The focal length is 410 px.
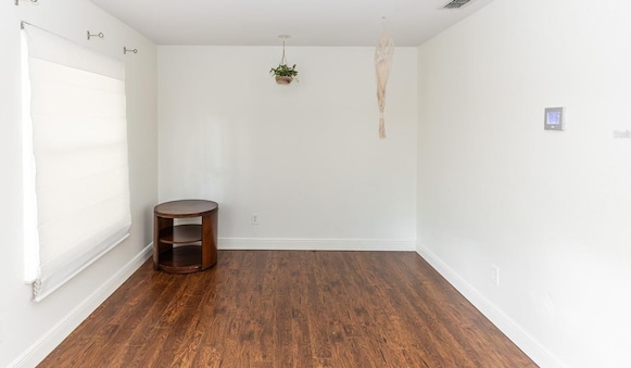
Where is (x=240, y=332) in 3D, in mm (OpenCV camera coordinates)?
(-500, 990, 2749)

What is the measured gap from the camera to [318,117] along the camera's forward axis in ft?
15.2

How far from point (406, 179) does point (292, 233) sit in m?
1.45

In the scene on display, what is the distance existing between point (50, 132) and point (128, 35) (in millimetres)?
1633

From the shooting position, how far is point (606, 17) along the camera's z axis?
76.4 inches

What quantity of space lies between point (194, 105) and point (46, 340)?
282 centimetres

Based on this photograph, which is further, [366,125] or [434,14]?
[366,125]

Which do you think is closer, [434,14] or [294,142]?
[434,14]

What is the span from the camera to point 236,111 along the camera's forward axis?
4596mm

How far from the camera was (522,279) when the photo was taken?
2631 millimetres

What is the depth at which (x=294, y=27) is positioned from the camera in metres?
3.69

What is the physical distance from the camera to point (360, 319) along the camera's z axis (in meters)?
2.98

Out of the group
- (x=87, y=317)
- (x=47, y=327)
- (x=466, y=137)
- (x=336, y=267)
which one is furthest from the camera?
(x=336, y=267)

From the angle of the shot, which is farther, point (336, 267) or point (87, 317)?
point (336, 267)

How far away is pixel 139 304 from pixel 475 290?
2.61m

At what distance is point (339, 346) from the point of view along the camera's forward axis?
259cm

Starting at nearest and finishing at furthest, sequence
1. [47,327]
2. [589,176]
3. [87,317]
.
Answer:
[589,176] → [47,327] → [87,317]

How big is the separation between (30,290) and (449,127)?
3.38m

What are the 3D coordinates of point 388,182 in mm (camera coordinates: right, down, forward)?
(829, -14, 4744)

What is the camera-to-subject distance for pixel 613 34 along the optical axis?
191 cm

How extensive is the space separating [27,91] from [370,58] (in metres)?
3.36

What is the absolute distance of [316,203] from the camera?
15.6ft

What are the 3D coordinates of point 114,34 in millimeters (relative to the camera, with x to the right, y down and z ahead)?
(-1657, -1236, 3347)
